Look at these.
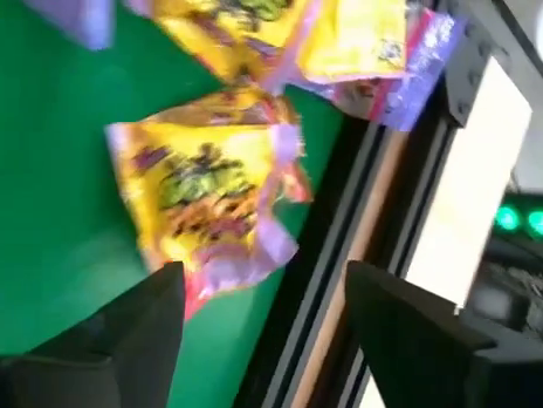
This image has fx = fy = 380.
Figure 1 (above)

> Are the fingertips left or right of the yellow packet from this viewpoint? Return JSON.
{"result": "left"}
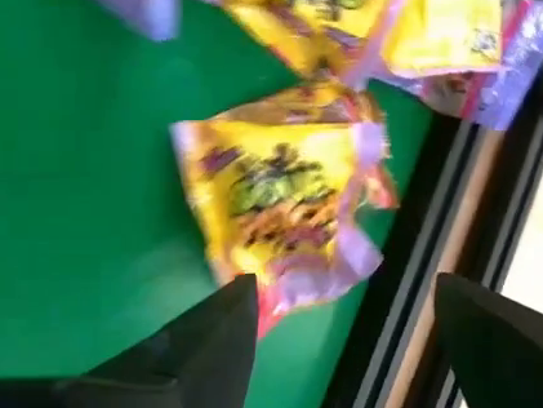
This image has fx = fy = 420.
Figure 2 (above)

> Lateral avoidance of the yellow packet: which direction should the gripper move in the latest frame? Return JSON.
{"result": "left"}
